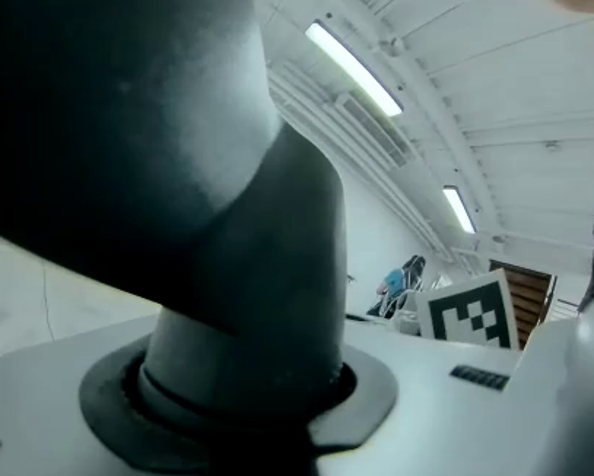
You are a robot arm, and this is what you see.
camera-to-spot at <60, 278> distance - 0.90 m
the spot at <374, 111> observed depth - 2.61 m
the spot at <351, 123> to the spot at <369, 121> straight line - 0.26 m
estimated depth of the spot at <440, 192> - 3.59 m
depth reading for the spot at <369, 121> - 2.67 m
distance camera to the spot at <369, 184> - 3.90 m
